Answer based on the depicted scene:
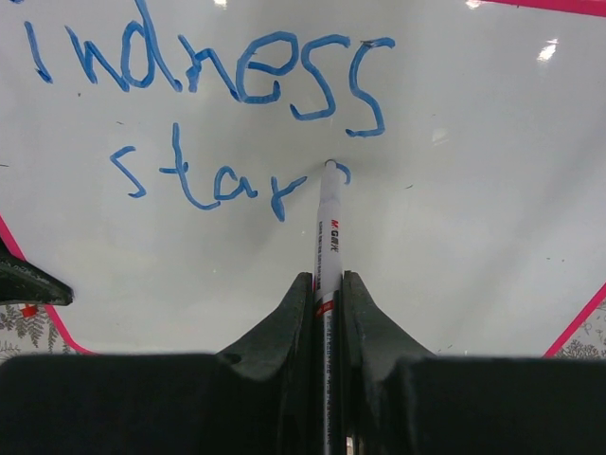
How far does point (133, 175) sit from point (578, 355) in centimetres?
38.2

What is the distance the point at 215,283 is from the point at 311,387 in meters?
0.165

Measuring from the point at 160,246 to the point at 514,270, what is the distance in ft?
0.654

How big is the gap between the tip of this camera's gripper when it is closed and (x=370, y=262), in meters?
0.084

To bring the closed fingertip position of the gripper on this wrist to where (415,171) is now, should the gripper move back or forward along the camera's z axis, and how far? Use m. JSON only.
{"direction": "forward", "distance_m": 0.037}

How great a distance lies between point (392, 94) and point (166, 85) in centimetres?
9.3

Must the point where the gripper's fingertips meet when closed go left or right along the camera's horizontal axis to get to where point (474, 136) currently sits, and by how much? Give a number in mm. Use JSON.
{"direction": "right", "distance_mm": 64}

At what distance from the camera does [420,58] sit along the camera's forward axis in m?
0.153

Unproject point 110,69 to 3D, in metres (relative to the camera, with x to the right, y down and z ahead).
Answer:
(-0.077, -0.063, 0.170)

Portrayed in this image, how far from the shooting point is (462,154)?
0.178 m

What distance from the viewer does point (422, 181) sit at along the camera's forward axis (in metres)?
0.189

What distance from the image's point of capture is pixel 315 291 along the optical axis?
0.128m

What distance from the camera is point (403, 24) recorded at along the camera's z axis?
146mm

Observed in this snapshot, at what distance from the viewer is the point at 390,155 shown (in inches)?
7.16

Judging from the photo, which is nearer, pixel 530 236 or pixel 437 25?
pixel 437 25

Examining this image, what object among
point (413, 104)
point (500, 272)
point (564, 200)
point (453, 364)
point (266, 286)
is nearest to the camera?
point (453, 364)

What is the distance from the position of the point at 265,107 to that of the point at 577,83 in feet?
0.408

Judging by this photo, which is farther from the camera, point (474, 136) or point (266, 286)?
point (266, 286)

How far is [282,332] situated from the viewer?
0.091m

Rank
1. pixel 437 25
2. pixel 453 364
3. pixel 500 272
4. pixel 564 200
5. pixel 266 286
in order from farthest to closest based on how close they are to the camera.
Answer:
pixel 266 286, pixel 500 272, pixel 564 200, pixel 437 25, pixel 453 364

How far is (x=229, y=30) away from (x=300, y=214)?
3.56 inches

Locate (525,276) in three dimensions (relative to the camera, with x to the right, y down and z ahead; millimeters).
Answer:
(125, 28, 222)

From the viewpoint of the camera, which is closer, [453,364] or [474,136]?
[453,364]

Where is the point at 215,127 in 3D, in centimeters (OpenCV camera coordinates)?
(-3.8, -4.4, 18.3)

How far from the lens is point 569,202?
0.614 ft

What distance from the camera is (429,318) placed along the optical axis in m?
0.255

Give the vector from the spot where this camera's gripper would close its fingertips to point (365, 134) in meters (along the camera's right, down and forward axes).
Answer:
(0.018, -0.060, 0.027)
